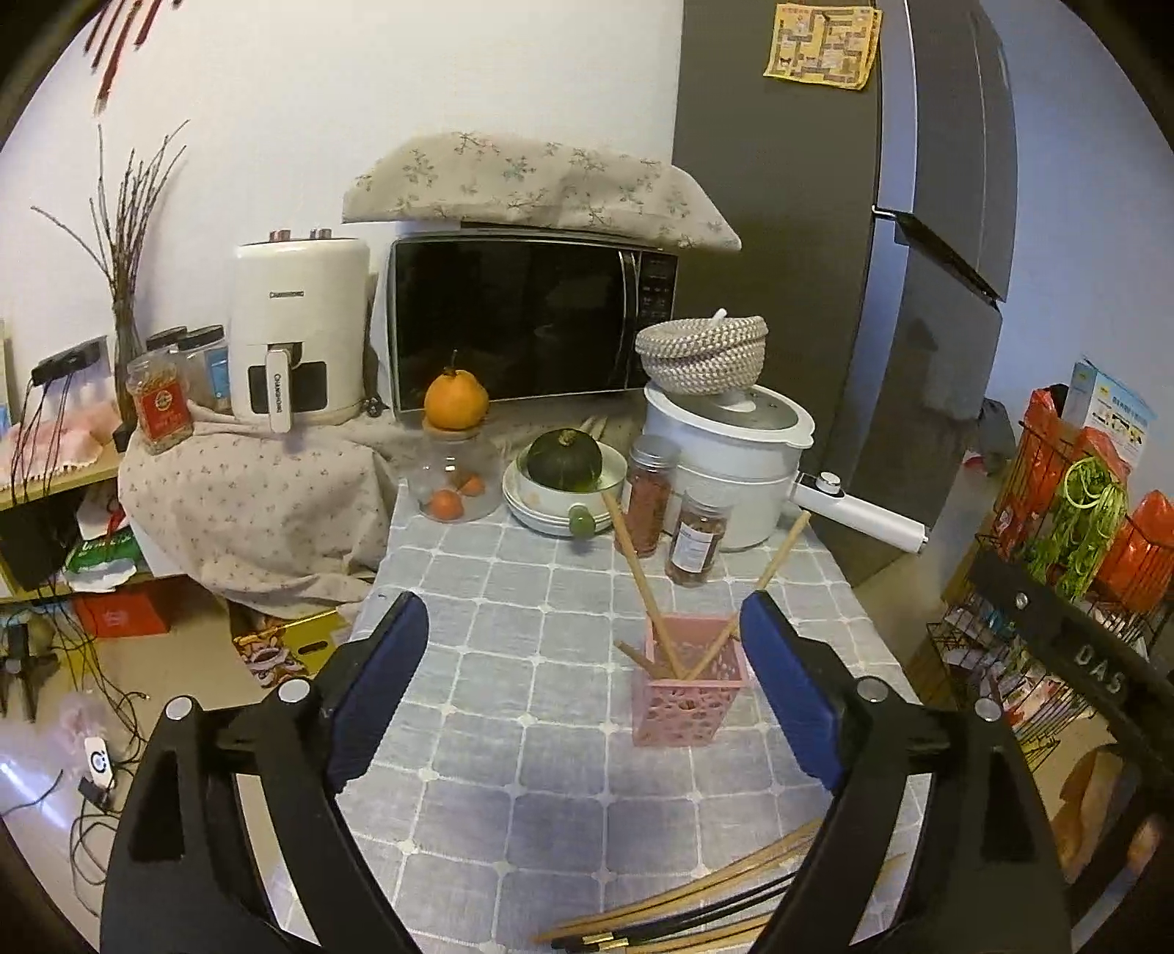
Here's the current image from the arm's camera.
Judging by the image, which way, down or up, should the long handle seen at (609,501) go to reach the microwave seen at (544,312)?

up

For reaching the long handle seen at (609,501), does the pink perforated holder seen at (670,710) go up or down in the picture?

up

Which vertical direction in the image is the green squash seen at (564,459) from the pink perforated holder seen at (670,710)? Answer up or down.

up

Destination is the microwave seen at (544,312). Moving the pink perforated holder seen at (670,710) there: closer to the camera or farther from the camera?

farther

